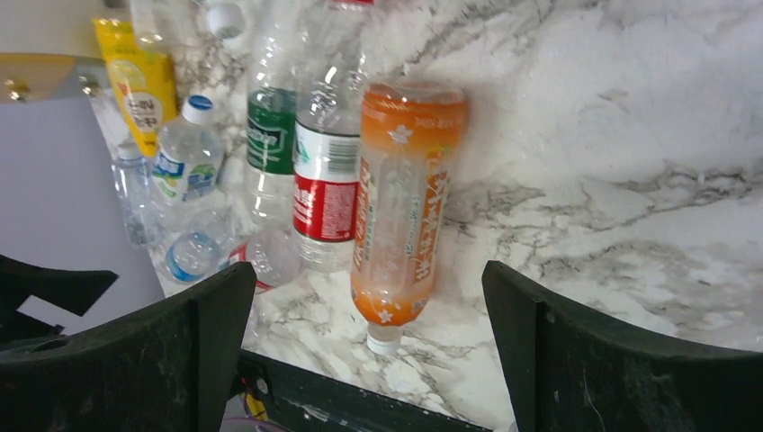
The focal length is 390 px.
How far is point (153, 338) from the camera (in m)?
0.083
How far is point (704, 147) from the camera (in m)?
0.190
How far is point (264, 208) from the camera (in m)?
0.354
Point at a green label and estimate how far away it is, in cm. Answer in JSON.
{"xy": [271, 114], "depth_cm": 30.7}
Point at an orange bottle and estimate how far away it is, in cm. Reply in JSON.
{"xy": [414, 110], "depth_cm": 22.2}
